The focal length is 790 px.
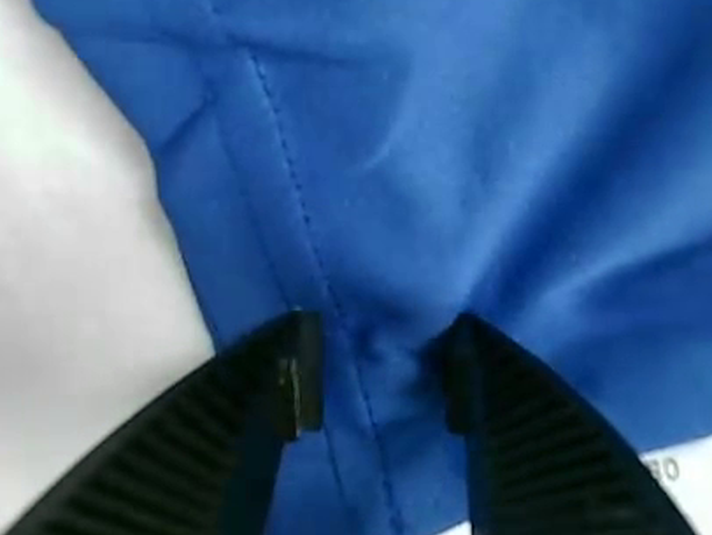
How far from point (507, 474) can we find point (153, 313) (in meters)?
0.060

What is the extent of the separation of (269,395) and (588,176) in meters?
0.059

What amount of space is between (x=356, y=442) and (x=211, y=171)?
0.170ft

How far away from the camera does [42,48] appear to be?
0.355 feet

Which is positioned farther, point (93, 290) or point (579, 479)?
point (93, 290)

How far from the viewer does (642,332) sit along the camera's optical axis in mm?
129

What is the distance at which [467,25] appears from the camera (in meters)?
0.113

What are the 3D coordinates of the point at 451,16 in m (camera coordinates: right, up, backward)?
(0.014, 0.036, -0.112)

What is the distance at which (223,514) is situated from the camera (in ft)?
0.302

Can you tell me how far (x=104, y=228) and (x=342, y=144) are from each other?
38 mm

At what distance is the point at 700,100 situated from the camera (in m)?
0.118

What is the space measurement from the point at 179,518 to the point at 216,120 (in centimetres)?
5.4

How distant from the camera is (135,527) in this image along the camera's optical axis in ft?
0.288

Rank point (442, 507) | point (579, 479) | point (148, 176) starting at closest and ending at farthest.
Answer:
1. point (579, 479)
2. point (148, 176)
3. point (442, 507)

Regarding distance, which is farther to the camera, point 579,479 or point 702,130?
point 702,130

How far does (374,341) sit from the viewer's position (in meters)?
0.127

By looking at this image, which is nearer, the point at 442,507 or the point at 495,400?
the point at 495,400

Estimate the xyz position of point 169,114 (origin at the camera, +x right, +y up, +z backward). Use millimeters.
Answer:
(-27, 22, -112)

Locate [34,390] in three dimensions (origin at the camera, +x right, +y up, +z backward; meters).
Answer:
(-0.052, -0.020, -0.131)

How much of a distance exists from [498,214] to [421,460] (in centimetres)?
4.3

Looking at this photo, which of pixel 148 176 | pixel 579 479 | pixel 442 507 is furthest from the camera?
pixel 442 507

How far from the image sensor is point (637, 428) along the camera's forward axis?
5.09 inches

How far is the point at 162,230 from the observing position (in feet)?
0.389
